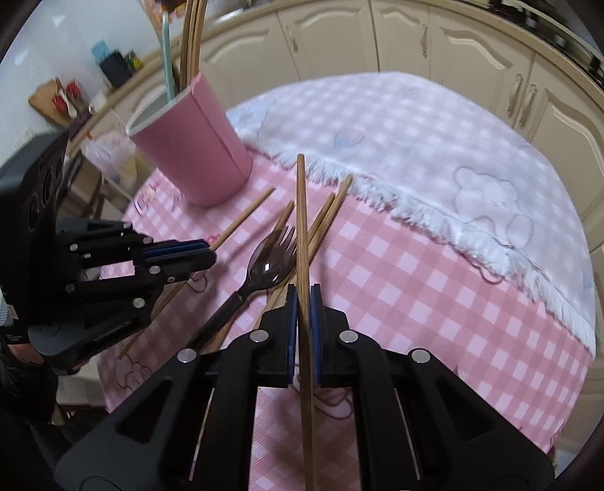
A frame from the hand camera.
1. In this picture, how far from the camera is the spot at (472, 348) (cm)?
The estimated depth of the spot at (472, 348) from the camera is 10.6 cm.
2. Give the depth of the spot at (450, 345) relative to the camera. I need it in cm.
From where the picture was taken, the spot at (450, 345) is about 11.2 cm away.
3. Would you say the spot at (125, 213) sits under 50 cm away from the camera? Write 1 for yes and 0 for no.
1
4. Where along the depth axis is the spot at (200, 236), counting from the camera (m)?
The estimated depth of the spot at (200, 236) from the camera is 0.203 m.
